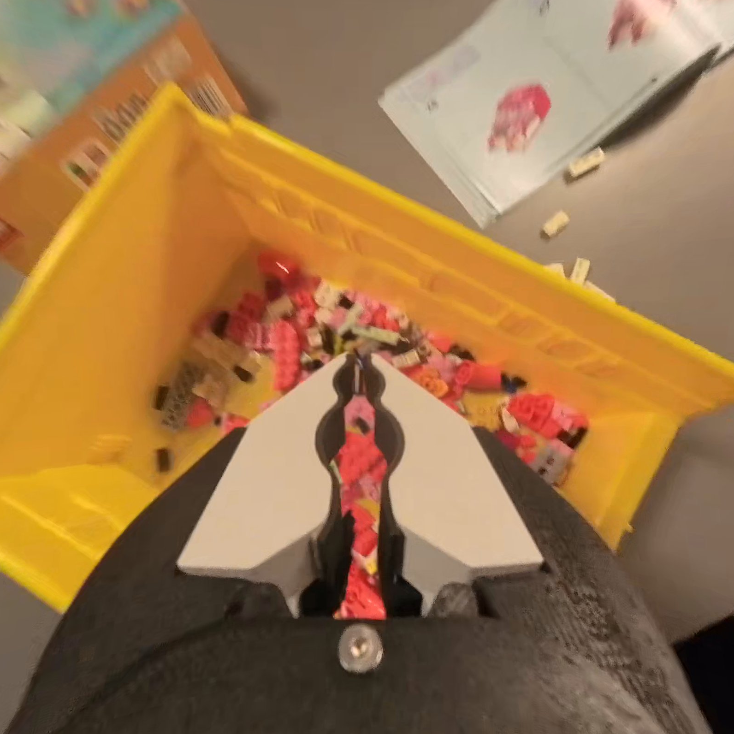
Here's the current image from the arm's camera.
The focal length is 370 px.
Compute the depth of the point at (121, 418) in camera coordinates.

23.5 cm

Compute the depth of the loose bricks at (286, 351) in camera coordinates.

24.6 cm

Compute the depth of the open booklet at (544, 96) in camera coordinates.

27.8 cm

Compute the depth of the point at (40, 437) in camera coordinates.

18.9 cm

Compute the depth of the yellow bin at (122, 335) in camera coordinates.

20.9 cm

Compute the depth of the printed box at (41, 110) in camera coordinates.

22.2 cm

